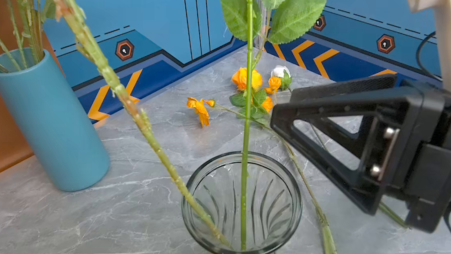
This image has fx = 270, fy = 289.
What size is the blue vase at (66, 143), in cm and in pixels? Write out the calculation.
Physical size: about 20.5 cm
Opposite edges: (23, 70), (90, 185)
Apparent size = sqrt((90 - 23)^2 + (185 - 70)^2) = 133 px
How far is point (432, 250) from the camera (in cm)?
42.6
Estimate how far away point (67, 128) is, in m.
0.41
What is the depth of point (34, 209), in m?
0.45
